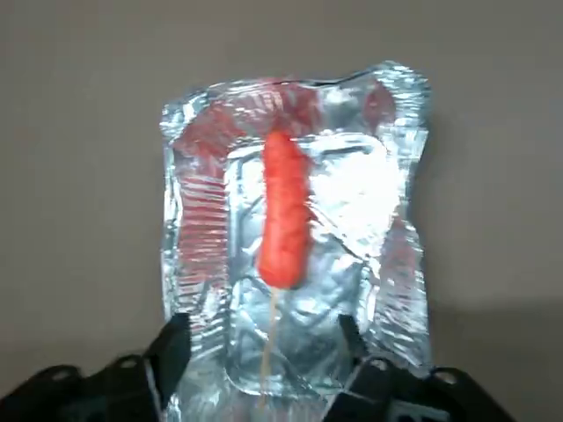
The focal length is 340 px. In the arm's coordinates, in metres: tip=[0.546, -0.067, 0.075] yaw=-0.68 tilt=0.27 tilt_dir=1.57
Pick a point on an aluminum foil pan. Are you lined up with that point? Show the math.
Aluminum foil pan: at (204, 238)
Where the gripper would land: (289, 302)
Gap right in the picture ≈ -0.054 m
Gap up in the picture ≈ 0.041 m
Picture right, in the arm's axes = (cos(yaw), sin(yaw)) = (cos(-0.68), sin(-0.68)) = (0.778, -0.629)
Picture up, in the arm's axes = (-sin(yaw), cos(yaw)) = (0.629, 0.778)
Move = gap right · picture right + gap up · picture up = -0.054 · (0.778, -0.629) + 0.041 · (0.629, 0.778) = (-0.016, 0.066) m
New position = tip + move = (0.546, -0.067) + (-0.016, 0.066) = (0.530, -0.001) m
Distance to move = √((-0.016)² + 0.066²) = 0.068 m
Lined up (within 0.02 m)? 0.068 ≥ 0.02, so no
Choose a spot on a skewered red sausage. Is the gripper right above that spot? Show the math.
Skewered red sausage: at (286, 212)
Where the gripper would land: (289, 302)
Gap right in the picture ≈ 0.000 m
Gap up in the picture ≈ 0.058 m
Picture right, in the arm's axes = (cos(yaw), sin(yaw)) = (cos(-0.68), sin(-0.68)) = (0.778, -0.629)
Picture up, in the arm's axes = (-sin(yaw), cos(yaw)) = (0.629, 0.778)
Move = gap right · picture right + gap up · picture up = 0.000 · (0.778, -0.629) + 0.058 · (0.629, 0.778) = (0.036, 0.045) m
New position = tip + move = (0.546, -0.067) + (0.036, 0.045) = (0.582, -0.022) m
Distance to move = √(0.036² + 0.045²) = 0.058 m
Lined up (within 0.02 m)? 0.058 ≥ 0.02, so no
